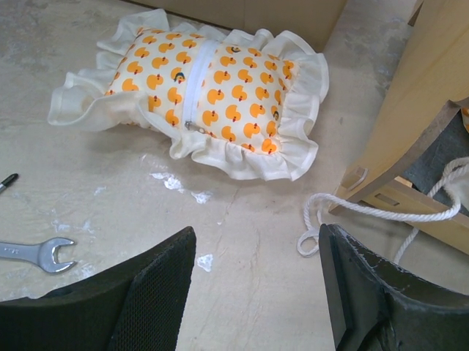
### Should someone behind the camera, looking the same way, grab the small wrench near 38,254 with their right or left hand if they want to reach across their body? Return JSON.
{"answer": "right"}

### If the small wrench near 38,254 were nudged slightly to the left in the image, would the gap between it and the white zip near 209,47 in the photo shrink? Return JSON.
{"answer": "no"}

### Would a sideways shift to the camera's right take the gripper away from or toward the white zip near 209,47? Return JSON.
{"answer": "away from"}

